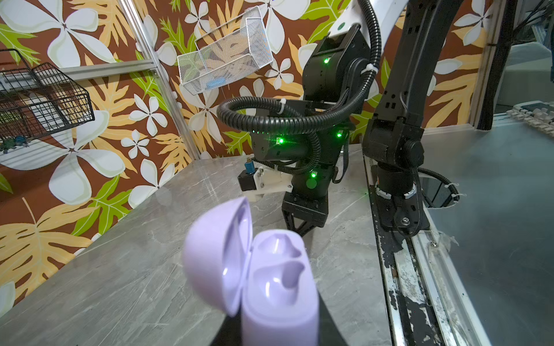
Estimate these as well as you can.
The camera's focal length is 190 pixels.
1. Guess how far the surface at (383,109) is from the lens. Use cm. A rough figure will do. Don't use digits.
thirty centimetres
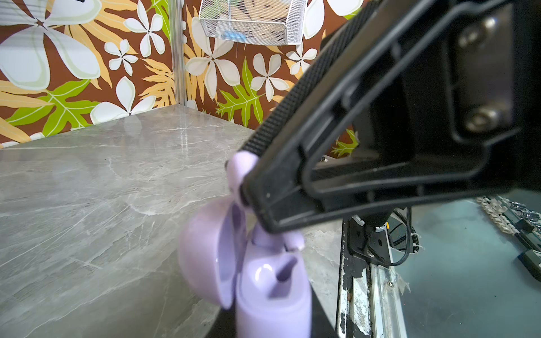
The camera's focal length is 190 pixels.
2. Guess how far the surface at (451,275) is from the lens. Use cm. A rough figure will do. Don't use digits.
thirty-four centimetres
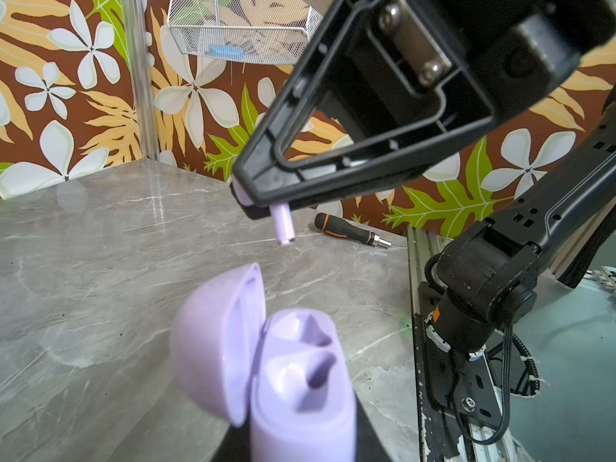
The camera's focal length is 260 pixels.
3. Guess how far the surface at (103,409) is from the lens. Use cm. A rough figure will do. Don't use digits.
twenty-three centimetres
